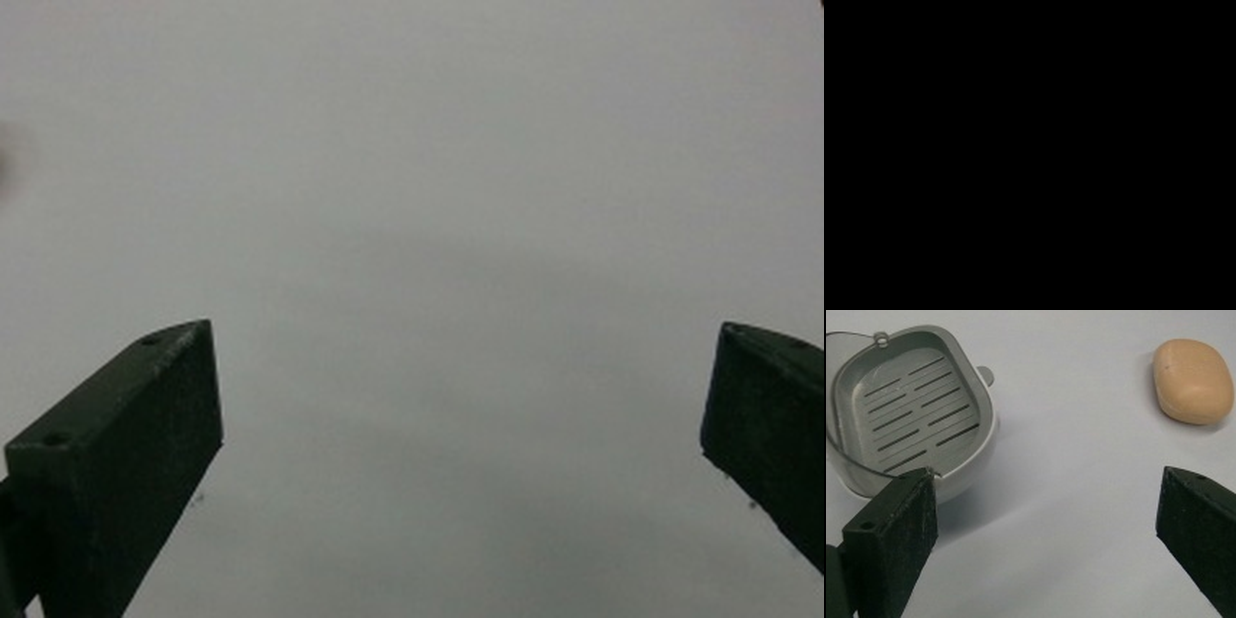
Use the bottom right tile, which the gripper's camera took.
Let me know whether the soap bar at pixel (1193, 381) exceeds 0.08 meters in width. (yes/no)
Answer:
no
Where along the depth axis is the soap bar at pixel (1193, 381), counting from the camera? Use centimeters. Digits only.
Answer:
22.8
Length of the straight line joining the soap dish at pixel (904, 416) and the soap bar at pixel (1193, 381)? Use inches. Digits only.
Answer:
8.0
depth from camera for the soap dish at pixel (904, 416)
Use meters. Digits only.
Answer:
0.186
